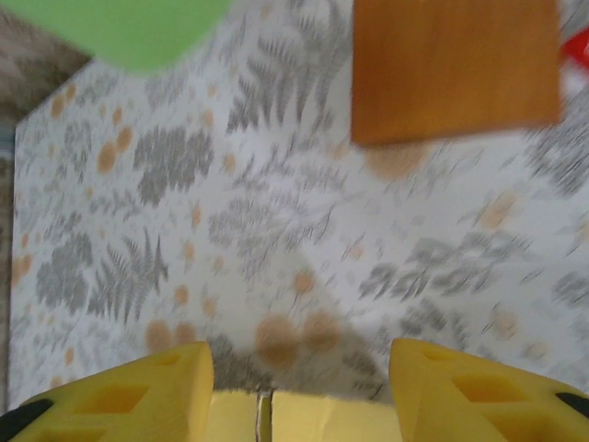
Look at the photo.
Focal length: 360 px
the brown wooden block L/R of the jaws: right
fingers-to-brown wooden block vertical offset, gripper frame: up by 6.4 cm
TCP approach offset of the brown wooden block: 16.6 cm
